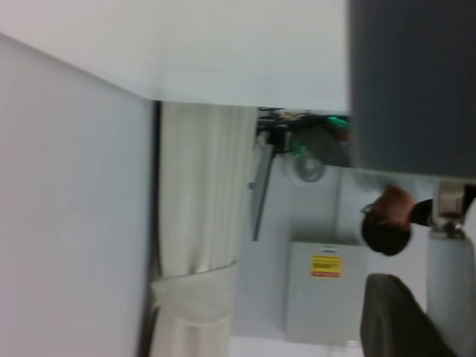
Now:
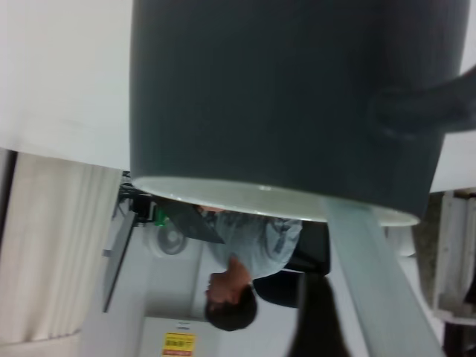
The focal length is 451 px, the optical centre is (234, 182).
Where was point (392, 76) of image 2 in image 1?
moved
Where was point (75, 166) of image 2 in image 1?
[213, 109]
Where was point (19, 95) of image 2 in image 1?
[156, 50]
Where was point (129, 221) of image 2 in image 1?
[268, 153]
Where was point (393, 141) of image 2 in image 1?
moved
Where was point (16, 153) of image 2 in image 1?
[160, 103]
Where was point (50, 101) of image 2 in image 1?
[186, 52]
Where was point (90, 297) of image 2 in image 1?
[241, 232]
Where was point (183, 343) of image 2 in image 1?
[330, 265]
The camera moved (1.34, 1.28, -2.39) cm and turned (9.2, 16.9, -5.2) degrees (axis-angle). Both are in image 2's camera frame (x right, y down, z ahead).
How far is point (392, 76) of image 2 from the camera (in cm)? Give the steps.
In image 1: it moved, so can't triangulate
Depth ≈ 9.8 cm
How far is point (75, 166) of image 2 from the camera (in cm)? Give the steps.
In image 1: (213, 109)
Lens distortion: small
Without the rotation = (213, 109) rotated by (-9.2, -16.9, 5.2) degrees = (79, 172)
Disparity in y = 172 − 166 = 6 px, too small to triangulate
Depth ≈ 85.0 cm
